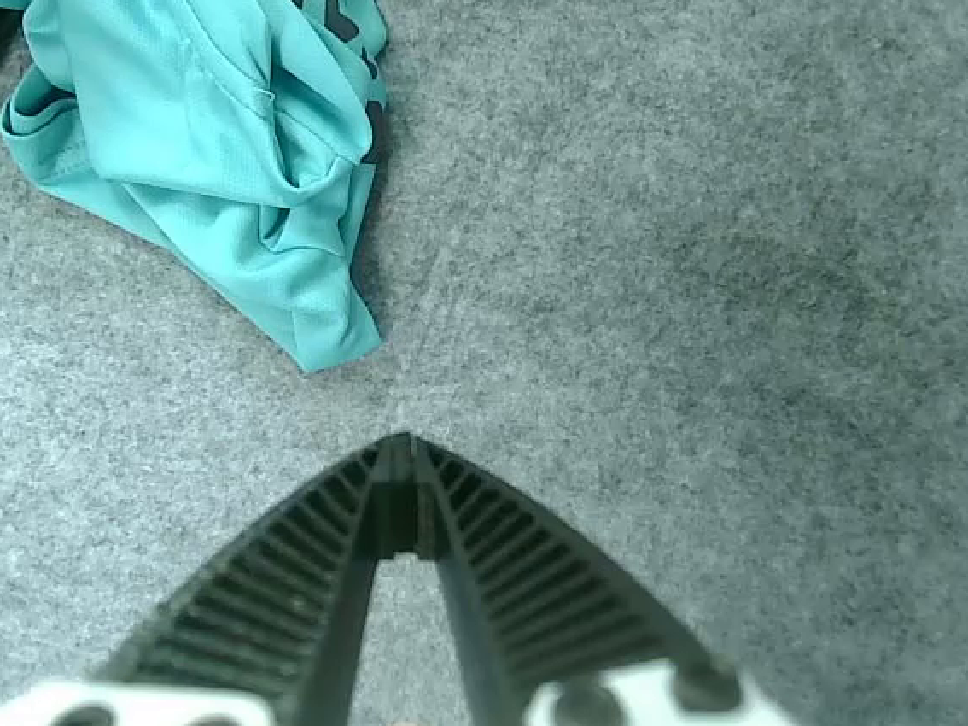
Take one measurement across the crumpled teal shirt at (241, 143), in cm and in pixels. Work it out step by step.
Real size ≈ 12.1 cm
Edges: (7, 143), (376, 143)
Size in pixels = 376 - 7 = 369 px
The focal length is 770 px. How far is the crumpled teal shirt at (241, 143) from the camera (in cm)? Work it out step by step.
Depth = focal length × real size / size in pixels = 770 × 12.1 / 369 = 25.2 cm
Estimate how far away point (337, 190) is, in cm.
23.8
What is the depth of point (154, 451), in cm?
27.5
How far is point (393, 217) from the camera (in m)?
0.270
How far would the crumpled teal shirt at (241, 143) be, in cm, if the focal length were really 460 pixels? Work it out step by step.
Depth = focal length × real size / size in pixels = 460 × 12.1 / 369 = 15.1 cm
